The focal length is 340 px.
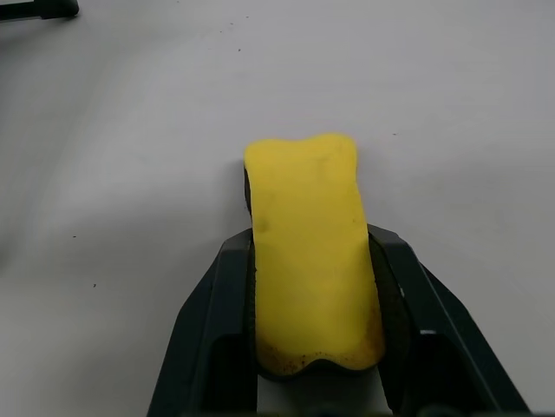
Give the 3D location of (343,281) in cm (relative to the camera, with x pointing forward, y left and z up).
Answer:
(8.1, -1.7, -1.7)

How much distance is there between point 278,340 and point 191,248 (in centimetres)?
4.5

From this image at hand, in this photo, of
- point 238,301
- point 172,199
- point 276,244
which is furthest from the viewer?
point 172,199

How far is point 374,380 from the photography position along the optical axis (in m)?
0.081

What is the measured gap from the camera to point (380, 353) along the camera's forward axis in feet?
0.237

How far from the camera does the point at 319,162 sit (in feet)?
0.343

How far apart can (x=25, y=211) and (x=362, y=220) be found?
0.108 m

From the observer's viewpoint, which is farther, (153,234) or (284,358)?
(153,234)

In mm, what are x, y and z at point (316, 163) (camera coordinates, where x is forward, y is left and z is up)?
(104, -13, 13)

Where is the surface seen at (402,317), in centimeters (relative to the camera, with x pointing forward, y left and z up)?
(6.5, -2.5, -2.1)

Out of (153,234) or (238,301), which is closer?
(238,301)

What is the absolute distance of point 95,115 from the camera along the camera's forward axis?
13.7 centimetres

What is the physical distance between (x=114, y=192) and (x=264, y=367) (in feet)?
0.259

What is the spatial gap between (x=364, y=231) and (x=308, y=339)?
32mm

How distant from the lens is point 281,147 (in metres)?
0.108

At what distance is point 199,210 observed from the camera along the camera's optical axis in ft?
0.374

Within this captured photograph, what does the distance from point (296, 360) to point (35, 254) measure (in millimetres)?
85

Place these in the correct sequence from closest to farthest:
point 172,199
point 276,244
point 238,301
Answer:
point 238,301, point 276,244, point 172,199

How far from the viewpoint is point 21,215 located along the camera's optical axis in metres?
0.111

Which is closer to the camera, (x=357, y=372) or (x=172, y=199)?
(x=357, y=372)

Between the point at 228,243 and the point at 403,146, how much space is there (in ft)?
0.260

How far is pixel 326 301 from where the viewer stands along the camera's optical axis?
7.8cm

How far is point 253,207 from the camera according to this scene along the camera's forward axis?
9.5cm
